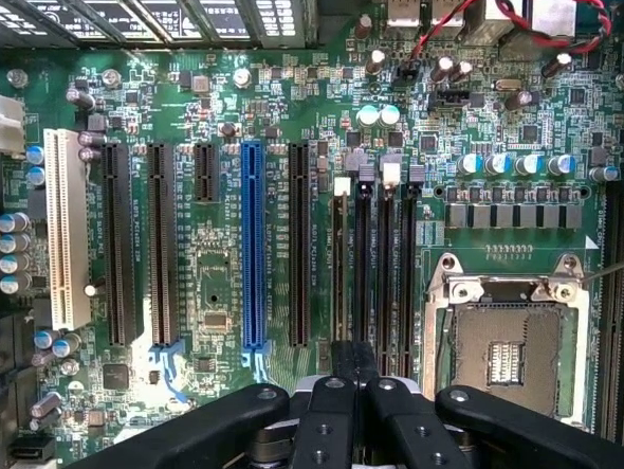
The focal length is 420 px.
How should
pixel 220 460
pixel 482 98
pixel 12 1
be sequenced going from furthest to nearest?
pixel 482 98, pixel 12 1, pixel 220 460

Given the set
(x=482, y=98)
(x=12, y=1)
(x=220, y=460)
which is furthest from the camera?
(x=482, y=98)

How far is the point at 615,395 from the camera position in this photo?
0.636 feet

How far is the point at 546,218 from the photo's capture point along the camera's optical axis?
0.602ft

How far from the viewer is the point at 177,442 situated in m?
0.083

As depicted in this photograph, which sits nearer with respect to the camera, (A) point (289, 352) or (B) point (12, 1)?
(B) point (12, 1)

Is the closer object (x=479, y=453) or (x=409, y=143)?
(x=479, y=453)

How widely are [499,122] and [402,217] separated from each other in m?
0.062

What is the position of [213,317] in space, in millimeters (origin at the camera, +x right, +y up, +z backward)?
(-46, -39, -195)

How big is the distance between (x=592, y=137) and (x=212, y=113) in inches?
6.82

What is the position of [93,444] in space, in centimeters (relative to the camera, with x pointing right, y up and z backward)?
(-10.5, -10.1, -20.0)

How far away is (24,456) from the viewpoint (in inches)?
7.68

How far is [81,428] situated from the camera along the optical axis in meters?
0.199

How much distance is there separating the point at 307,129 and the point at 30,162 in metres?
0.127

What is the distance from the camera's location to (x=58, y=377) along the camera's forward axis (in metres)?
0.198

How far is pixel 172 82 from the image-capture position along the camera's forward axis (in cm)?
18.8

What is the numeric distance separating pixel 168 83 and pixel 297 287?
0.109 meters

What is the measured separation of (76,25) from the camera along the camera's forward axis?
18.8cm

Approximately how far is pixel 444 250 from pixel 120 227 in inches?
5.80

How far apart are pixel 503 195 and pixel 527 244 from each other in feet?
0.083

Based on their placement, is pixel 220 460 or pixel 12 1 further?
pixel 12 1

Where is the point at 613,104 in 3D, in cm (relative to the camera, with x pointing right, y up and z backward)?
(13.7, 5.9, -18.5)

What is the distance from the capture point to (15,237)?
0.186m
